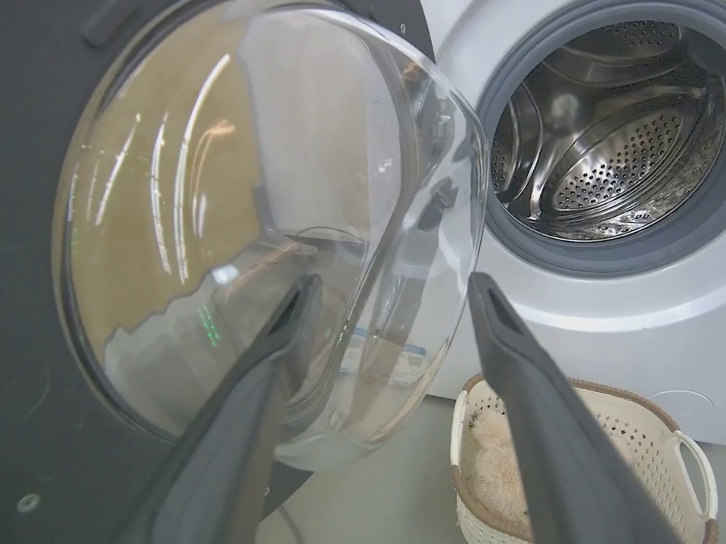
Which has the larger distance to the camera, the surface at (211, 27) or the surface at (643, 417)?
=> The surface at (643, 417).
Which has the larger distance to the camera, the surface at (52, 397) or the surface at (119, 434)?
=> The surface at (119, 434).
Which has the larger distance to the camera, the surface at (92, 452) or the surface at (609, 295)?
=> The surface at (609, 295).
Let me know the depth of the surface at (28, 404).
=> About 161 mm.
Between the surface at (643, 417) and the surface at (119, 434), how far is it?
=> About 620 mm.
